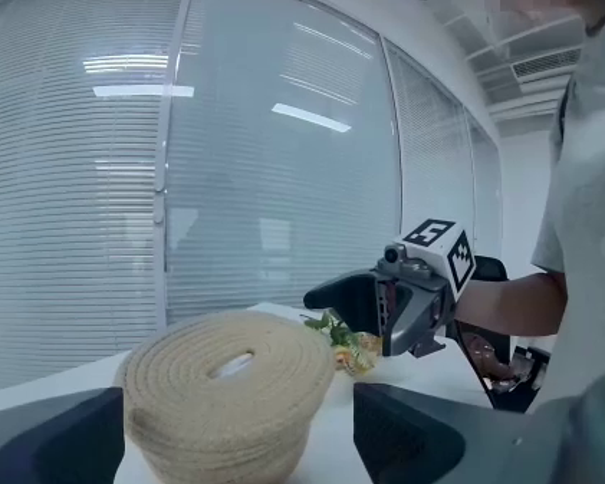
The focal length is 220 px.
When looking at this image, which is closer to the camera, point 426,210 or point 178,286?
point 178,286

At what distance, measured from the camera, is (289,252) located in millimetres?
797

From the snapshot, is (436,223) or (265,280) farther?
(265,280)

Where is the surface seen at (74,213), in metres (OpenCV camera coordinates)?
(-0.661, -0.125, 0.431)

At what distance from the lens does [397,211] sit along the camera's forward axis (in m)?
1.112

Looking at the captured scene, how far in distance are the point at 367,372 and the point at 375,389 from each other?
0.292 m

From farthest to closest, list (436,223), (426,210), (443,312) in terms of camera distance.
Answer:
(426,210), (436,223), (443,312)

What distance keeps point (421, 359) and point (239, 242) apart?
0.599 meters

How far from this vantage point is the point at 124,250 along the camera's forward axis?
1.667ft

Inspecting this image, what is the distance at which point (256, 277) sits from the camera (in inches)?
28.67

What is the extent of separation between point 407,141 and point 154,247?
132.8 cm

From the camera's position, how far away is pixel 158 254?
1.823 ft

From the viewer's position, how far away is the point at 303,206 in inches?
32.62

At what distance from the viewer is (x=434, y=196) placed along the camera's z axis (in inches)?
52.23

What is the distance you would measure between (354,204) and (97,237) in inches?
37.88

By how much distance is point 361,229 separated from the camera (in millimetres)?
981

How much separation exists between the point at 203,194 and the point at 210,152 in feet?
0.468

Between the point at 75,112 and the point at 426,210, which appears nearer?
the point at 75,112

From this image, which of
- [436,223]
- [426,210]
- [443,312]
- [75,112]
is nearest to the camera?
[443,312]

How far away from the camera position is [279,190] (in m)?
0.776

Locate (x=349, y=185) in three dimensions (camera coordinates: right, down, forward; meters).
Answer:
(0.202, -0.237, 0.946)

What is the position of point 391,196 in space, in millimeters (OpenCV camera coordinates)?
(439, -230, 1090)

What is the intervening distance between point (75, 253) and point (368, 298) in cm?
77.1
